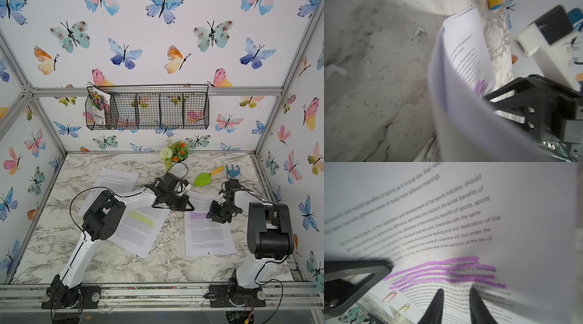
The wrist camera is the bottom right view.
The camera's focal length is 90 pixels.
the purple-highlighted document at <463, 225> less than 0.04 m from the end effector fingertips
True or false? false
